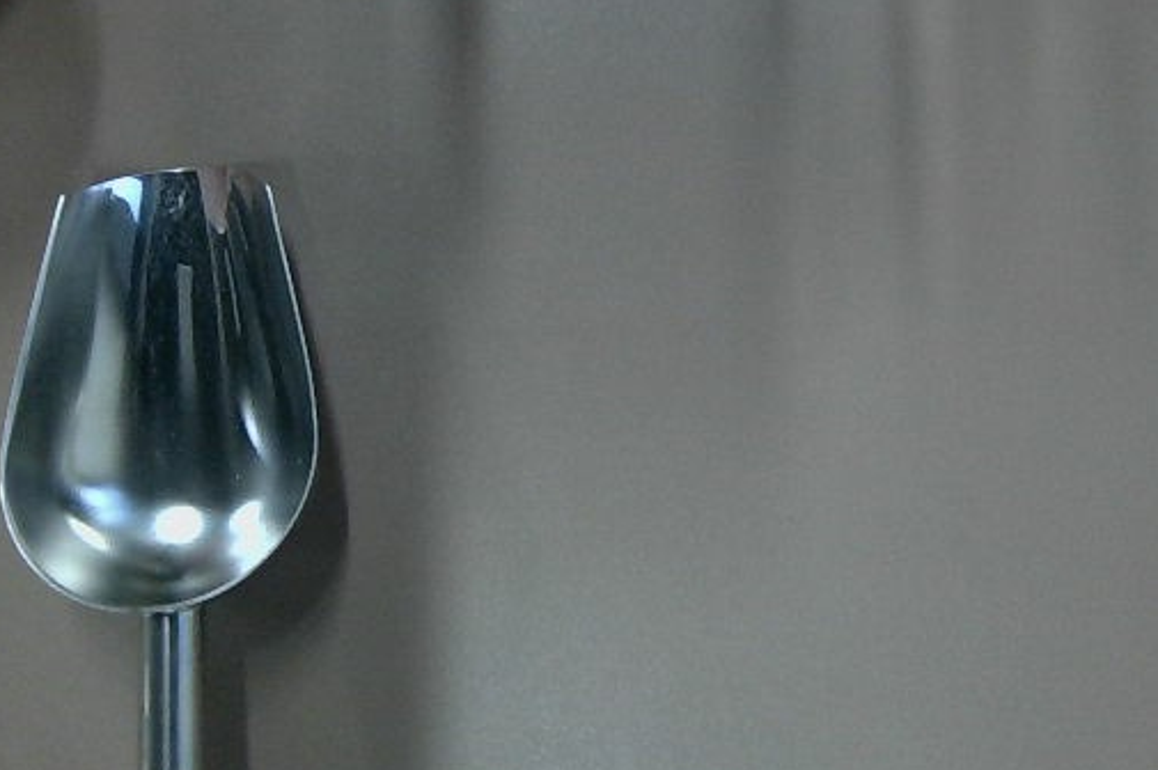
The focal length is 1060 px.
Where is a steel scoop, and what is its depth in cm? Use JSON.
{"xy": [161, 420], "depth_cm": 34.3}
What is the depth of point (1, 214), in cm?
37.1
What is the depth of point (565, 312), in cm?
37.8
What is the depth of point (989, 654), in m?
0.379
